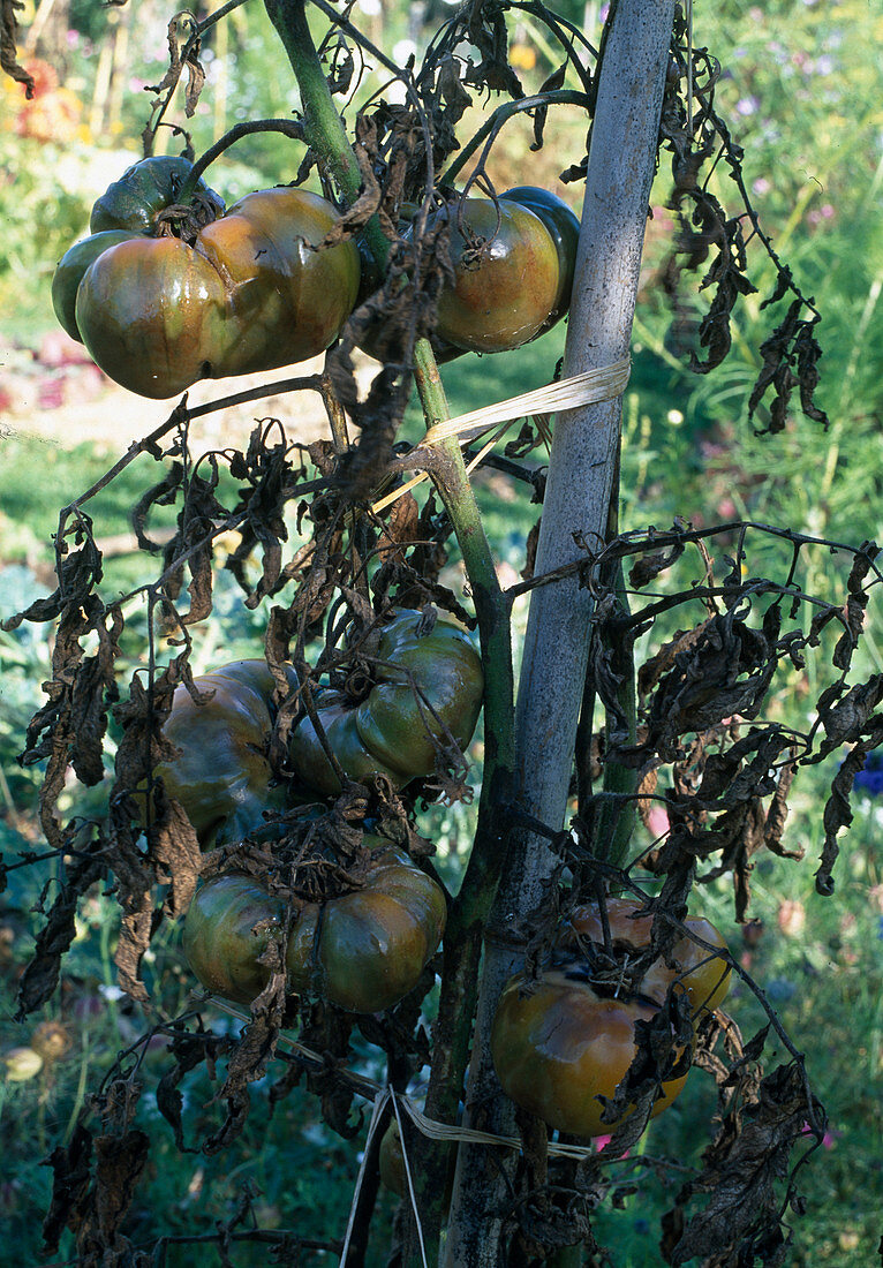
(1) Could you tell me the width of the raffia tie at pixel (519, 409)? Measure in cm. Just the number.
Solution: 0.8
(2) Looking at this picture, how long is the green tomato at pixel (395, 709)? Measure in cm. Just the number.
Solution: 8.1
(3) Estimate the physical length of the diseased tomato at pixel (203, 282) from the picture. Measure in cm. Just the number.
Solution: 10.2
(4) How far back from the lens is the twine at pixel (408, 1106)? Measure in cm. Just the number.
Solution: 64.3
(5) Kindly provide the distance between the tomato stem at pixel (232, 140) and the green tomato at pixel (395, 709). Measure in cm. Just the number.
Solution: 20.8
